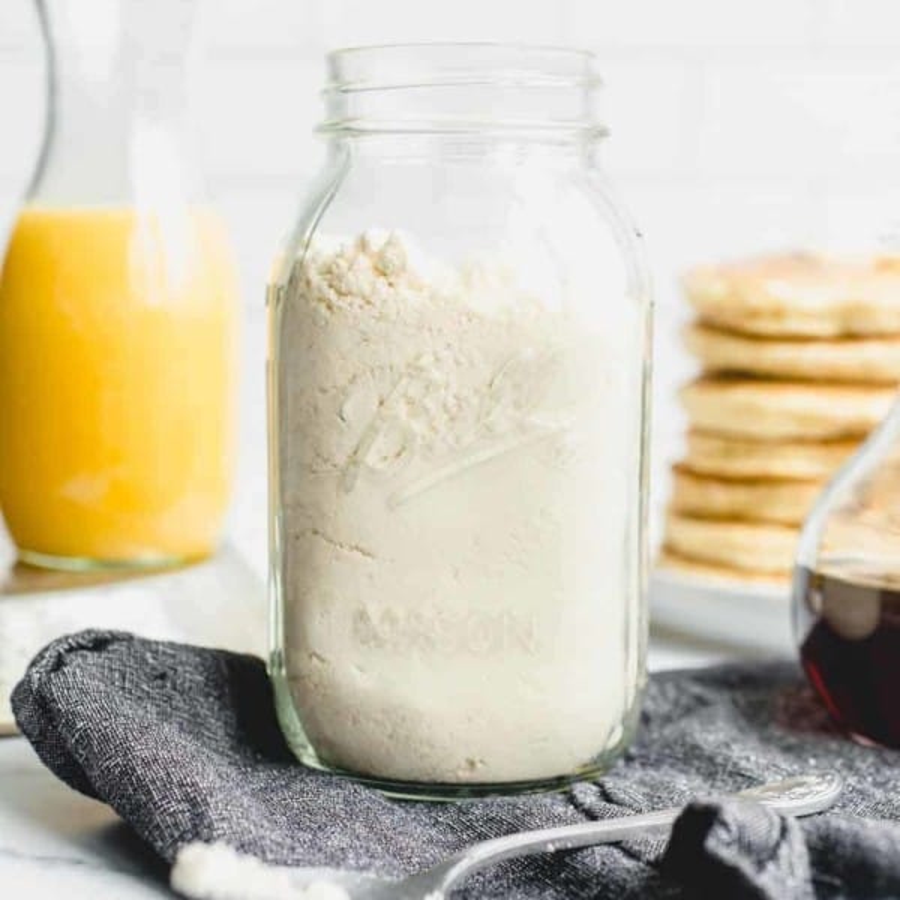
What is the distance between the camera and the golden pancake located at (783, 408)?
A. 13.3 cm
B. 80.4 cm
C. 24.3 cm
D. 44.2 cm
B. 80.4 cm
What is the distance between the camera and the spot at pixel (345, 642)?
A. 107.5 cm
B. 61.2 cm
B. 61.2 cm
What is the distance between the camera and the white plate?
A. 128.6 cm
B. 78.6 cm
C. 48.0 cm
B. 78.6 cm
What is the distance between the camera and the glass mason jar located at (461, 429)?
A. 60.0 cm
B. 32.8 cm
A. 60.0 cm
